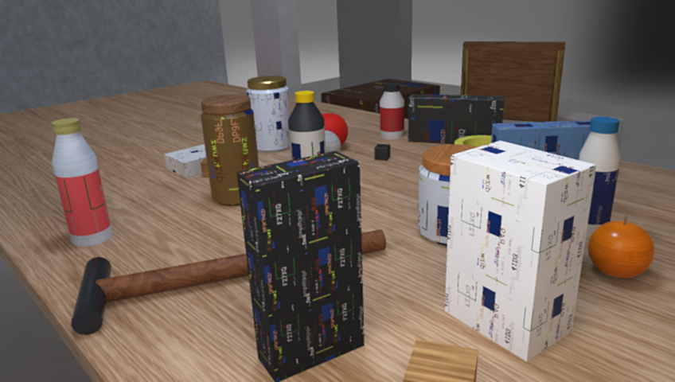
Query: The box at (304,260) vs the jar at (228,144): is the first one farther from the camera? Write 1 for yes and 0 for no.
Result: 0
Query: Which object, the bottle at (79,185) or the surface at (475,351), has more distance to the camera? Reply in plain English.
Result: When the bottle at (79,185) and the surface at (475,351) are compared by camera distance, the farther is the bottle at (79,185).
Query: how far between the bottle at (79,185) and the jar at (228,144)
Give it in cm. Reply in plain English.
Result: distance from the bottle at (79,185) to the jar at (228,144) is roughly 19.5 cm
Query: Which of the surface at (432,157) and the surface at (283,46) is at the front, depth-wise? Reply in plain English.
Result: Of the surface at (432,157) and the surface at (283,46), the one in front from the camera's view is the surface at (432,157).
Query: Distance from camera to the surface at (150,253): does it exceed 80 cm? Write 1 for yes and 0 for no.
Result: 0
Query: Please give distance of the surface at (475,351) from the box at (304,260). Give it in cm. Reply in plain English.
Result: Going straight from the surface at (475,351) to the box at (304,260) covers 14.2 cm.
